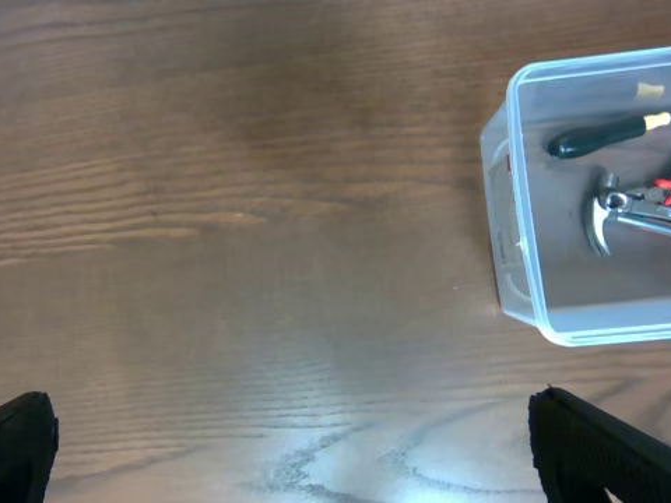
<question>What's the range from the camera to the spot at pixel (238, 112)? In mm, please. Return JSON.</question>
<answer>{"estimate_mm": 402}</answer>
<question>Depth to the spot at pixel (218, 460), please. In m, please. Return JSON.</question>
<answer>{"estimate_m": 0.383}</answer>
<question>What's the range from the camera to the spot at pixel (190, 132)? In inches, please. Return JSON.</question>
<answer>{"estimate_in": 15.7}</answer>
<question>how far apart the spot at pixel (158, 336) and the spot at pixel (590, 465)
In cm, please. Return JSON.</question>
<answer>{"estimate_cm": 37.4}</answer>
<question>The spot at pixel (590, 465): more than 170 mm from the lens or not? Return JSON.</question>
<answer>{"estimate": false}</answer>
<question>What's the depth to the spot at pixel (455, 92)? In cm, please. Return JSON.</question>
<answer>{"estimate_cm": 40.5}</answer>
